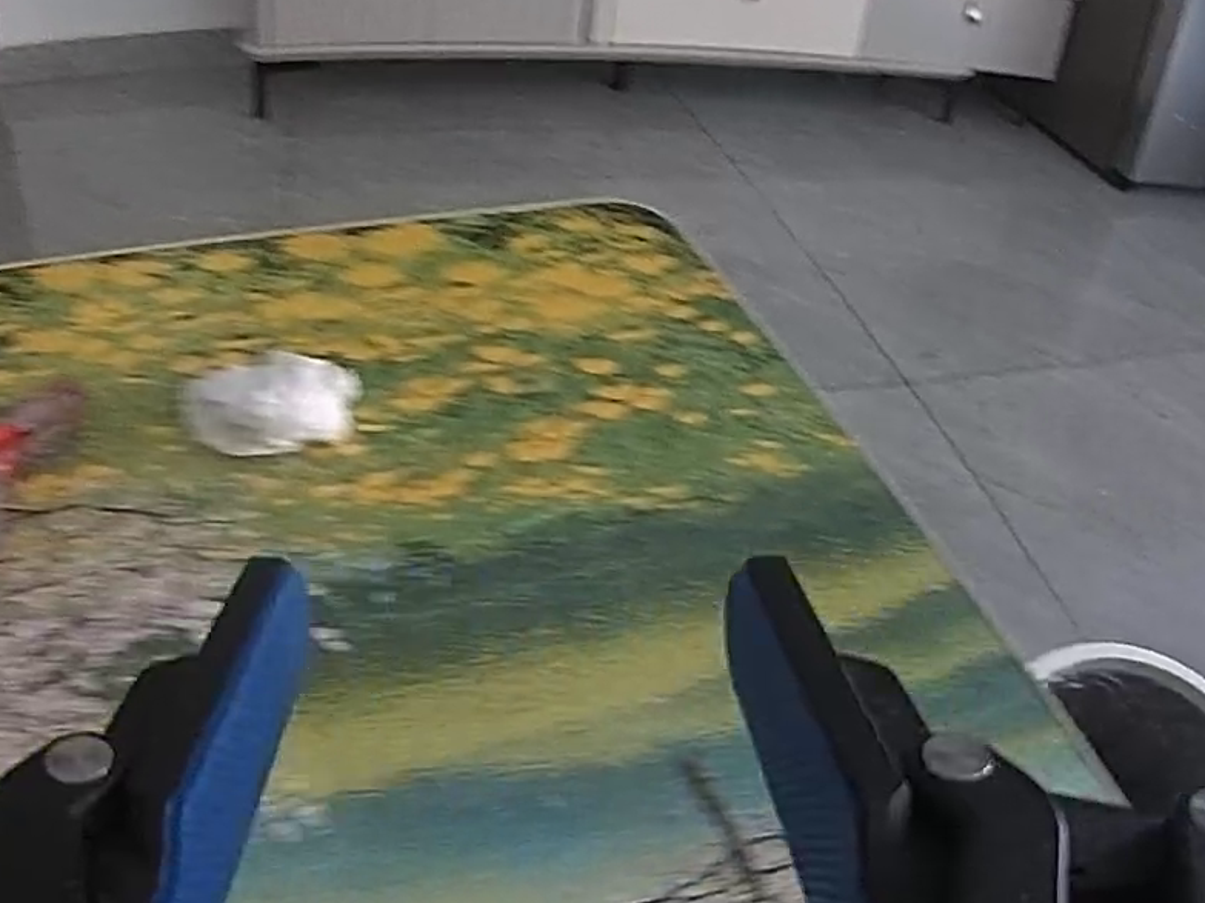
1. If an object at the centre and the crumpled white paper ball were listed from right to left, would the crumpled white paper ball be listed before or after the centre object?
after
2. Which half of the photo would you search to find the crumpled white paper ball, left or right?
left
